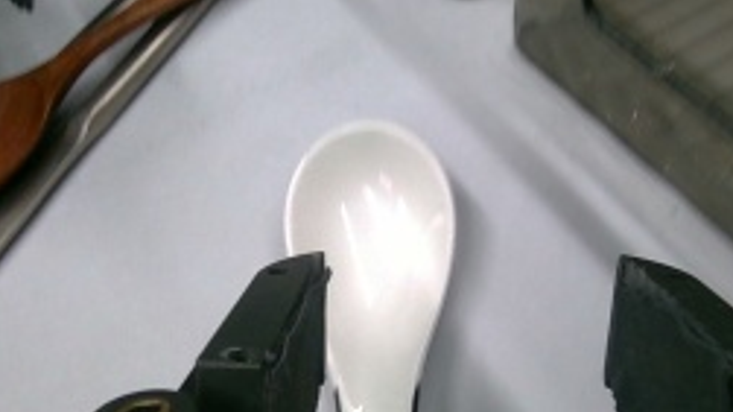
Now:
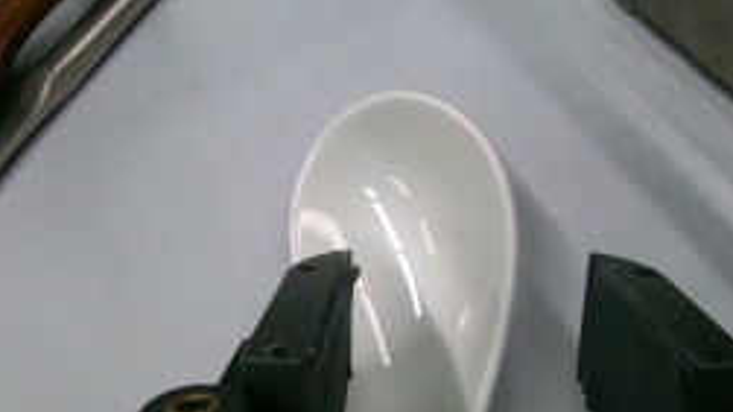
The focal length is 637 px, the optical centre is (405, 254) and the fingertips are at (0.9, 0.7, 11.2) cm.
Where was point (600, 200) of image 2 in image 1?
[511, 206]
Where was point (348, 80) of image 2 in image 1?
[321, 115]
